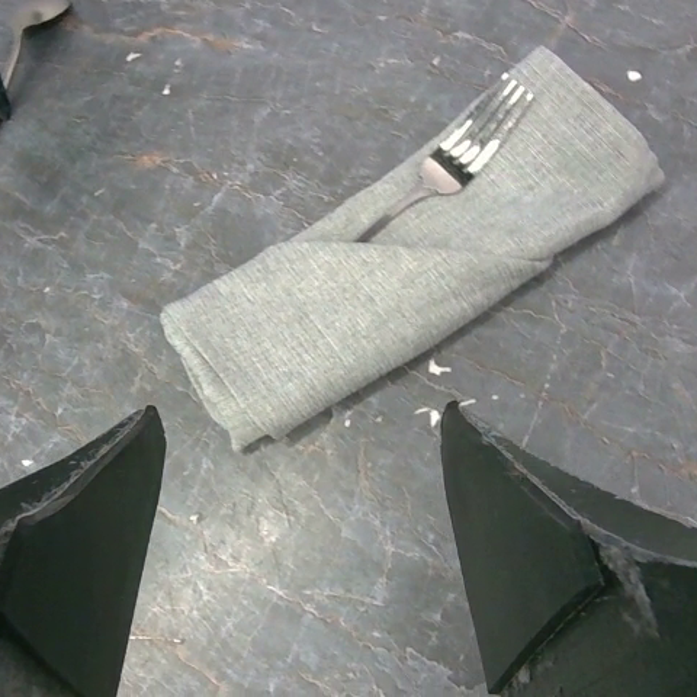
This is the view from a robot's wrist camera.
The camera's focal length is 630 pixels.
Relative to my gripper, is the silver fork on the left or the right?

Right

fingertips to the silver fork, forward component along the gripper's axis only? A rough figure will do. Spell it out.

Twenty centimetres

